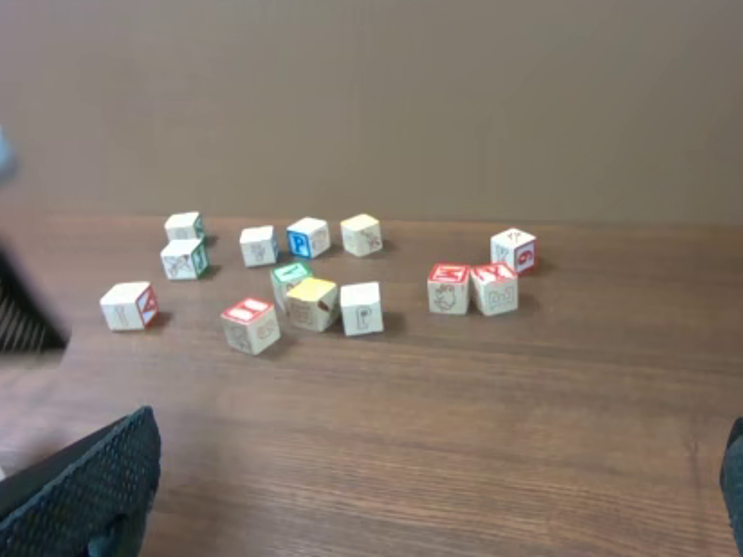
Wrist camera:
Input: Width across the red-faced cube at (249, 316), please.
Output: roughly 4.0 centimetres
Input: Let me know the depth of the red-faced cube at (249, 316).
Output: roughly 44.1 centimetres
